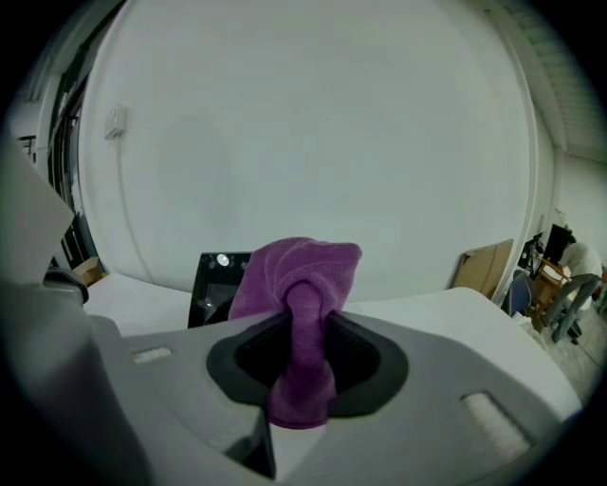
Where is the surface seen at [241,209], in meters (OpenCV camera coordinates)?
(-0.135, -0.066, 0.285)

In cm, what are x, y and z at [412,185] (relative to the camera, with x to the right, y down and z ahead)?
(24.6, -12.6, 27.4)

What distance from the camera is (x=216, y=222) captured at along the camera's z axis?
0.960 feet

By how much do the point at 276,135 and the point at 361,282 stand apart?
1.310ft

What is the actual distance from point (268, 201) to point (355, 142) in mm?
210

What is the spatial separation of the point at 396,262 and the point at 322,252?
1.105ft

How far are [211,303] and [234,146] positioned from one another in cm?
27.6

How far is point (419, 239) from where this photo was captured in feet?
1.07

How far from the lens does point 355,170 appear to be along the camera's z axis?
0.26 m

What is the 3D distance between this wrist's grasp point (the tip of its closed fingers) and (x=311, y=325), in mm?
19

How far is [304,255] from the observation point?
0.11 metres

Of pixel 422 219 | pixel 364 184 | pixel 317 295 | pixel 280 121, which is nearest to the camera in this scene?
pixel 317 295

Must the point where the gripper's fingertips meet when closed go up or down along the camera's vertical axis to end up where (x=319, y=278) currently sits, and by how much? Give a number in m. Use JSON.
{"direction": "up", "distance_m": 0.025}

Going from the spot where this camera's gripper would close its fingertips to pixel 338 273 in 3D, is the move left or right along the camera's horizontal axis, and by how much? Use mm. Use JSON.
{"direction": "right", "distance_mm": 32}

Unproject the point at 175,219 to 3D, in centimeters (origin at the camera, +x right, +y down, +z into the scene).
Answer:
(-32.1, -5.1, 28.3)

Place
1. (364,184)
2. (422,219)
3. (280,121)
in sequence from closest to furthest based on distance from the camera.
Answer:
(280,121), (364,184), (422,219)

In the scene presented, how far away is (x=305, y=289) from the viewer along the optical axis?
3.92 inches

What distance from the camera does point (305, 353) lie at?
0.09 m

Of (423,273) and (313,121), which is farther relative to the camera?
(423,273)

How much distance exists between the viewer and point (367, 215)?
0.983 ft

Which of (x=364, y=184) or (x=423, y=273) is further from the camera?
(x=423, y=273)

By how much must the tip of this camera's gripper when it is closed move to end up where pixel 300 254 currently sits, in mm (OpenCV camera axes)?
(3, -42, 4)

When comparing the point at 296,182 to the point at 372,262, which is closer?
the point at 296,182

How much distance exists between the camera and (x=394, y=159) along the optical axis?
253 mm

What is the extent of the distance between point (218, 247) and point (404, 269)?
0.50 m

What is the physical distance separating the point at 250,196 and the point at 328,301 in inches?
10.11

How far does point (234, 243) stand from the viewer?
1.029 feet
